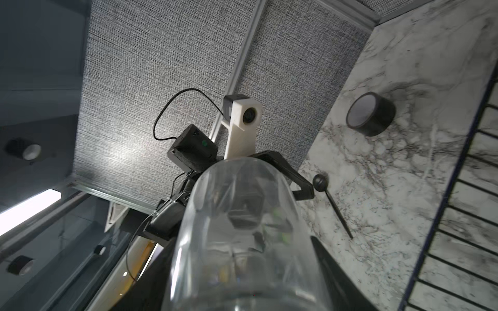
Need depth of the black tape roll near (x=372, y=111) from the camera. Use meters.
0.400

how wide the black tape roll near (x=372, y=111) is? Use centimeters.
10.0

